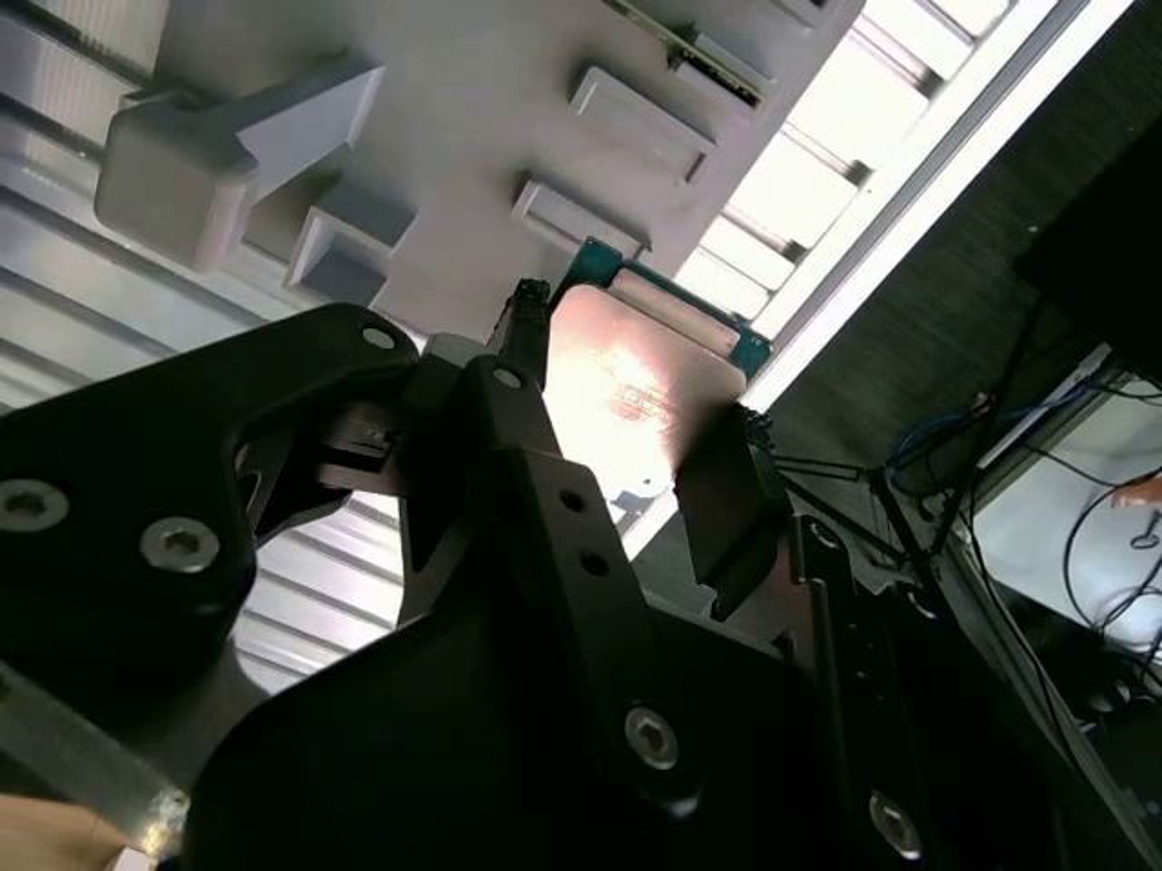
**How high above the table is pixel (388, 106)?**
Its height is 0.000 meters.

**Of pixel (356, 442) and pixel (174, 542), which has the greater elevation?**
Pixel (174, 542) is higher.

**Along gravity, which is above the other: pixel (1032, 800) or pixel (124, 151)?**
It's pixel (1032, 800).

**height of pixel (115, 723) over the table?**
It's 0.266 meters up.

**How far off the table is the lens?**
It's 0.298 meters up.

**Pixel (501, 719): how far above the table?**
Its height is 0.258 meters.

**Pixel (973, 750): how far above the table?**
Its height is 0.243 meters.

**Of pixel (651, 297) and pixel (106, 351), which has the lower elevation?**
Pixel (106, 351) is lower.

